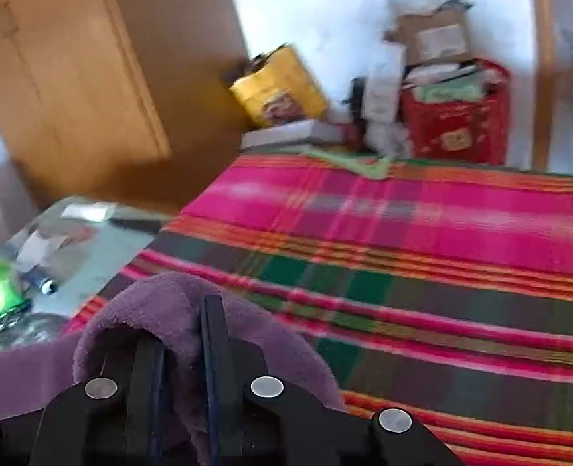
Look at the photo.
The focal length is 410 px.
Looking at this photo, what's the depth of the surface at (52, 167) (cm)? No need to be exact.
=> ~122 centimeters
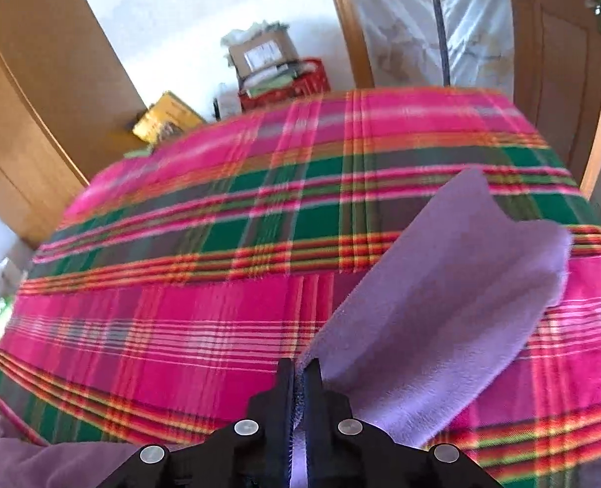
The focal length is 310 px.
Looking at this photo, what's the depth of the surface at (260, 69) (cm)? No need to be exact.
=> ~100 centimeters
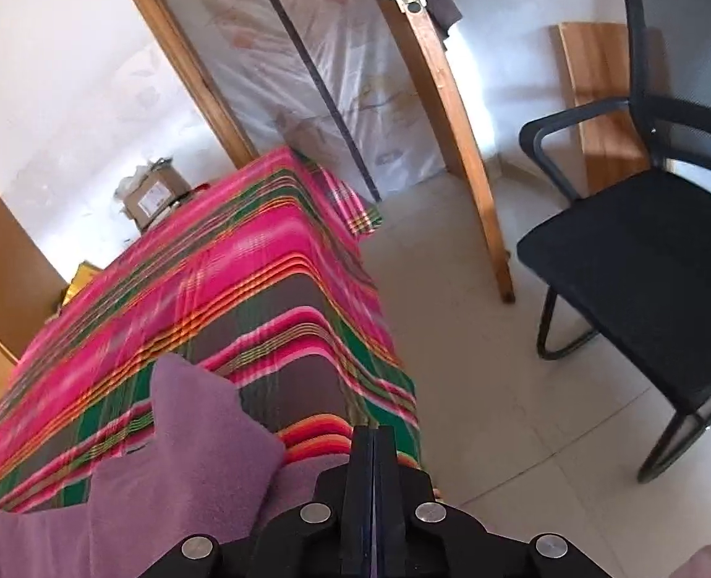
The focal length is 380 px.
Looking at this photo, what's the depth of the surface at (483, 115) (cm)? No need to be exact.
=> ~145 centimeters
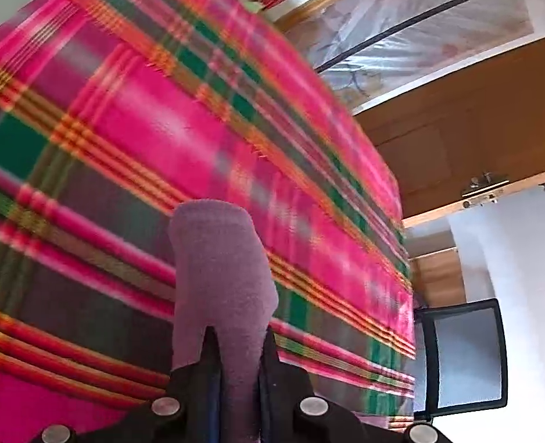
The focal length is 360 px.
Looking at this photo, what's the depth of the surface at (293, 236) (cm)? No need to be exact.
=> ~40 centimeters
